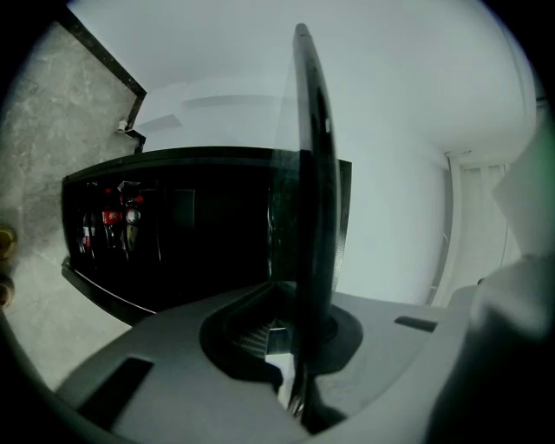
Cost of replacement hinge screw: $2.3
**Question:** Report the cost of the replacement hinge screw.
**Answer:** The replacement hinge screw costs $2.3.

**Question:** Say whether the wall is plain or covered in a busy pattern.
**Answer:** Plain

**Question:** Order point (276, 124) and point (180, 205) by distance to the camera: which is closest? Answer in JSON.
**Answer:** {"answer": "point (180, 205)"}

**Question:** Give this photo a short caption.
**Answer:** Open black cabinet seen from a gripper

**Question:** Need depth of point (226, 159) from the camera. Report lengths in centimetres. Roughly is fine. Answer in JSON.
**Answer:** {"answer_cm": 20}

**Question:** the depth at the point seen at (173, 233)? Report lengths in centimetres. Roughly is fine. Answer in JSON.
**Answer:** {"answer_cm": 47}

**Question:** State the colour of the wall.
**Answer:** The wall is white.

